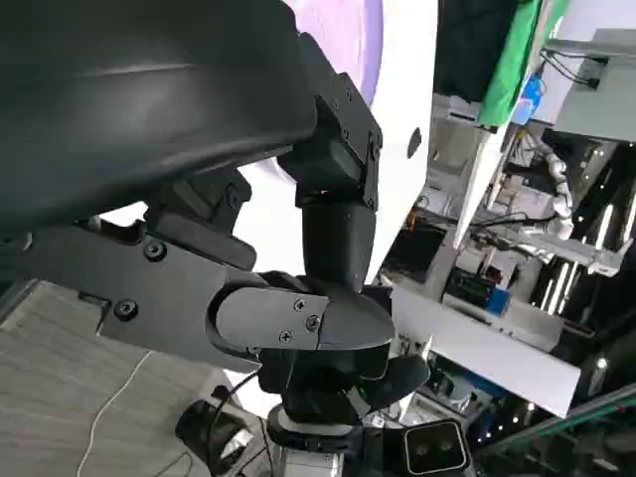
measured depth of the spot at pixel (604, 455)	3.46 m
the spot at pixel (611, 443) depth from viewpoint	3.43 m
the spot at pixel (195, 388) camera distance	1.75 m
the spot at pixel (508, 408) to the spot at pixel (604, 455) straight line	0.87 m
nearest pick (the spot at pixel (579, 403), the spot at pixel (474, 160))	the spot at pixel (474, 160)
